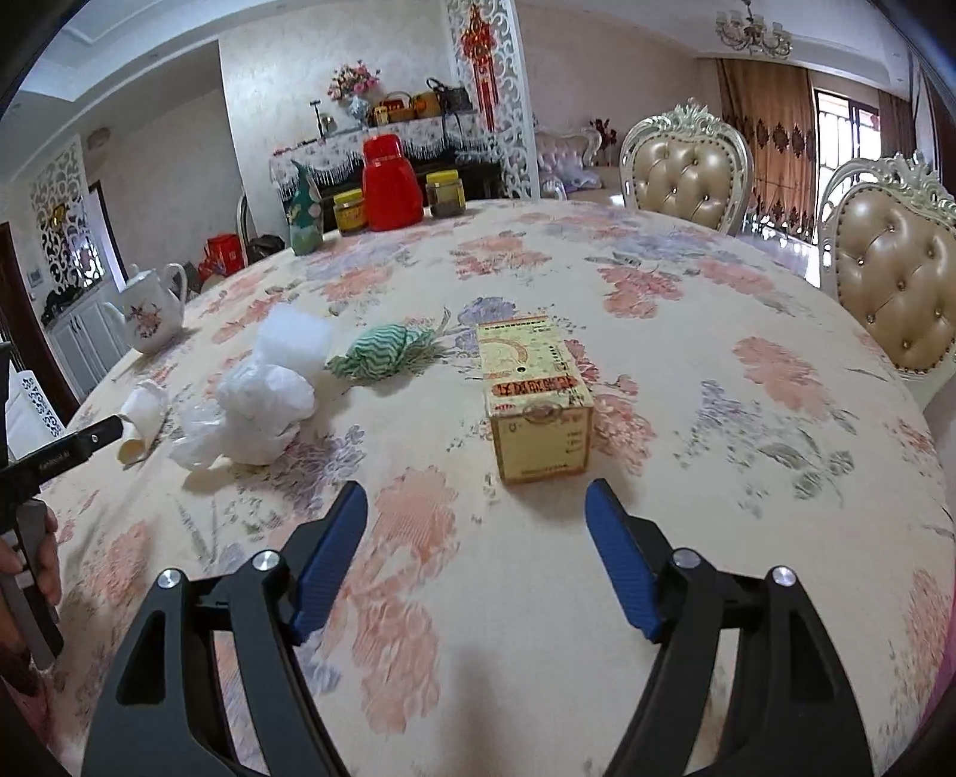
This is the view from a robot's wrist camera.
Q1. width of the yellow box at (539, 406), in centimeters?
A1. 5.1 centimeters

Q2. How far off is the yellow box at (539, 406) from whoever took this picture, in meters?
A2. 0.170 meters

